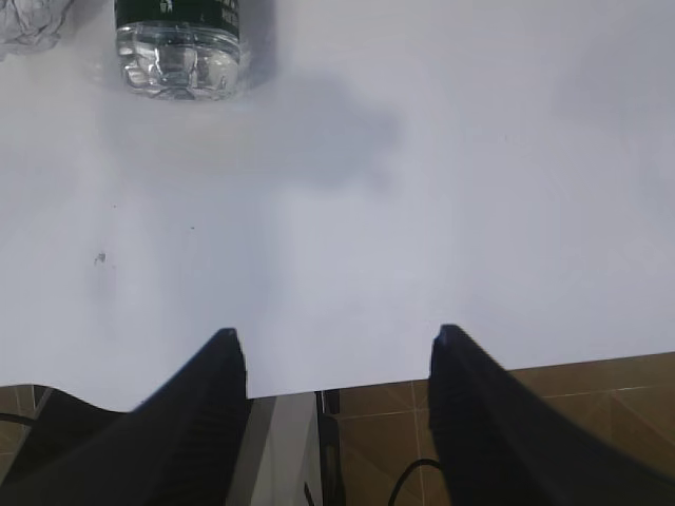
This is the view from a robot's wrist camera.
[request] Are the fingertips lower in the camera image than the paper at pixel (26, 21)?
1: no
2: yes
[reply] 2
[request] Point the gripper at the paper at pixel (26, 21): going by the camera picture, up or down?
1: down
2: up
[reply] 2
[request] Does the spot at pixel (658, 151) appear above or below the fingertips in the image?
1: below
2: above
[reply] 2
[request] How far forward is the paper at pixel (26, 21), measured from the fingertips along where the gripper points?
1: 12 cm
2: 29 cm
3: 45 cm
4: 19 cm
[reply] 4
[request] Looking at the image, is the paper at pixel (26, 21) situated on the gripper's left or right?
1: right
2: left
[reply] 2
